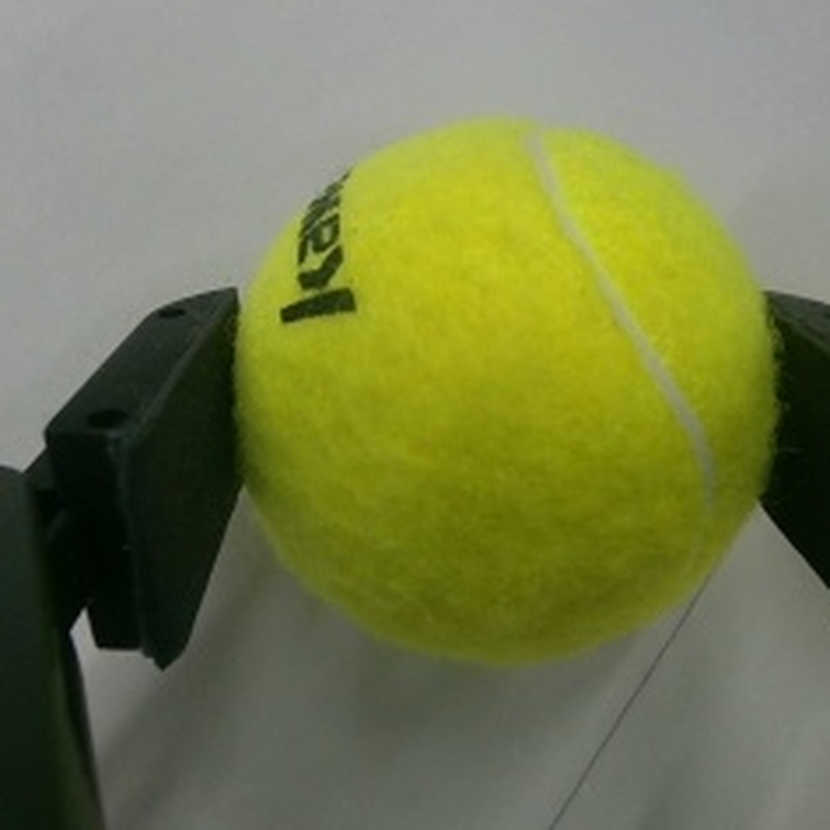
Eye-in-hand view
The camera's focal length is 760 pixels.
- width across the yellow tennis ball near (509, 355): 6 centimetres
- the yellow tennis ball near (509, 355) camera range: 8 centimetres
